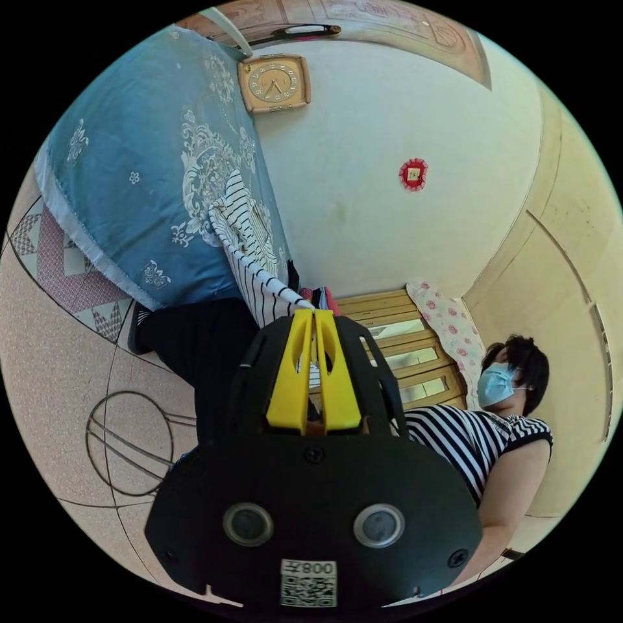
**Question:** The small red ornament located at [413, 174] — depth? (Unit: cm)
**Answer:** 106.0cm.

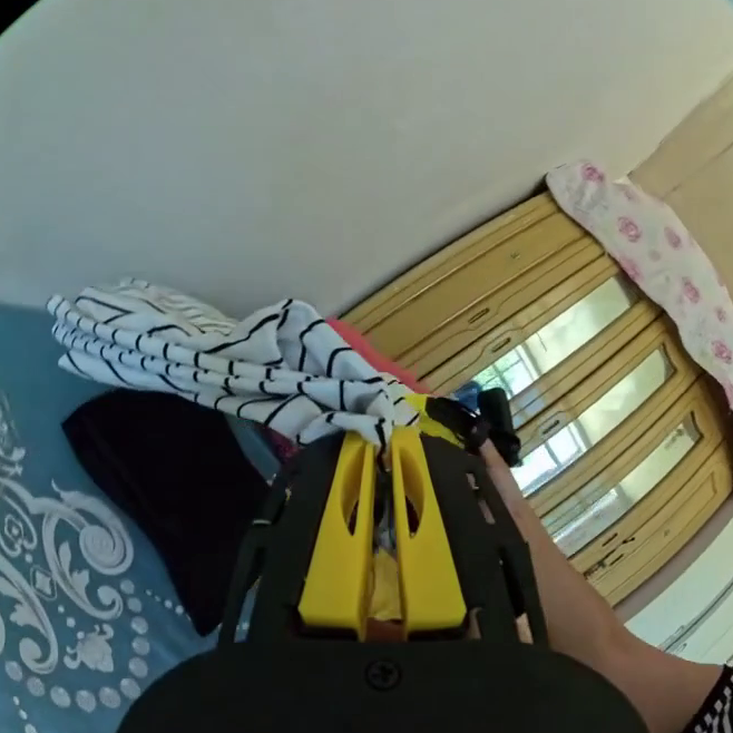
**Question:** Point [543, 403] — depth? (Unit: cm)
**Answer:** 102.5cm.

